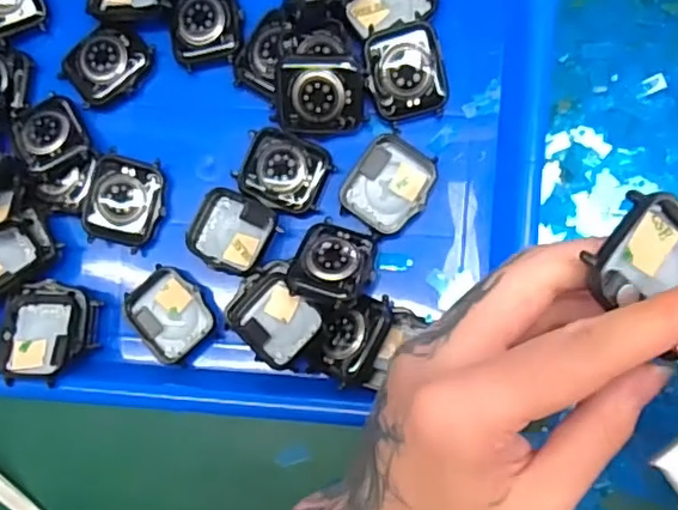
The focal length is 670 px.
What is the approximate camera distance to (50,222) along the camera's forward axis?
0.360m

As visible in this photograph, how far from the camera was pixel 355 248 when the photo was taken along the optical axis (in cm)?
32.7

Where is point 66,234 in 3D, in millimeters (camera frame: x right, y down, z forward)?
(-145, -10, 363)

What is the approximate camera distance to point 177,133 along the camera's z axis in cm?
36.1

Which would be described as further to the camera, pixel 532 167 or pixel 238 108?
pixel 238 108

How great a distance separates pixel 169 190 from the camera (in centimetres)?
36.2

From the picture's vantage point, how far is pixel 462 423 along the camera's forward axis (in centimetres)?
17.7

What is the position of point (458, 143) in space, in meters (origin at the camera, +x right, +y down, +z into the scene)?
(0.060, -0.055, 0.342)

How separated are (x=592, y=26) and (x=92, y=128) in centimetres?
26.1

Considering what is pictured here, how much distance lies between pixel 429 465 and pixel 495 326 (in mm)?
46

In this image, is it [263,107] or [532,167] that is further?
[263,107]

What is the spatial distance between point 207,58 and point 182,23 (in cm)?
2.1

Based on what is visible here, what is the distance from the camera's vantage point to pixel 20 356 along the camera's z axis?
0.335 m

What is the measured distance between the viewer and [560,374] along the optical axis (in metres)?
0.176

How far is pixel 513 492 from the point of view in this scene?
19.3 centimetres

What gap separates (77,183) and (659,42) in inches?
11.90

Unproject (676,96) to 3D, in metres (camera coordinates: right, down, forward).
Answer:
(0.166, -0.077, 0.334)

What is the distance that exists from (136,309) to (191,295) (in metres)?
0.030

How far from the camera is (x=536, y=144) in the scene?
315 mm

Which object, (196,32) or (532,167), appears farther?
(196,32)

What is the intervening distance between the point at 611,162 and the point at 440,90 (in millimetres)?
92
